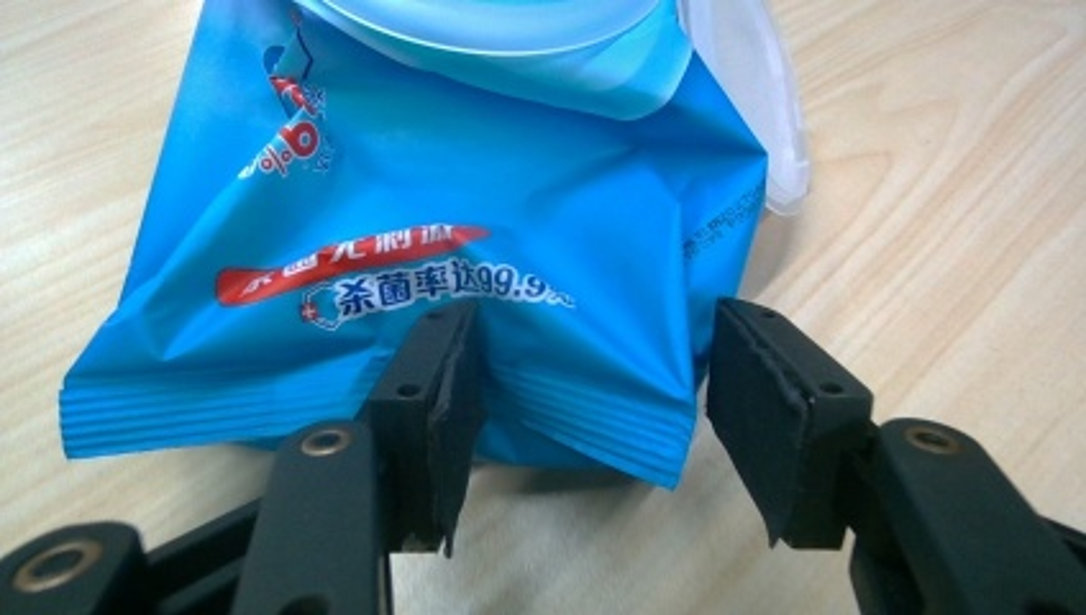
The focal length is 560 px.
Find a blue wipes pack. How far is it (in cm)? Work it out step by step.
Position in the image: (390, 180)
Edges: (145, 218), (749, 247)
Apparent size = sqrt((749 - 145)^2 + (247 - 218)^2) = 605 px
Real size: about 10.2 cm
Depth = focal length * real size / apparent size = 560 * 10.2 / 605 = 9.4 cm
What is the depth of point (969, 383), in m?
0.132
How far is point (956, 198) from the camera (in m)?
0.166
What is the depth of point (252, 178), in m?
0.085
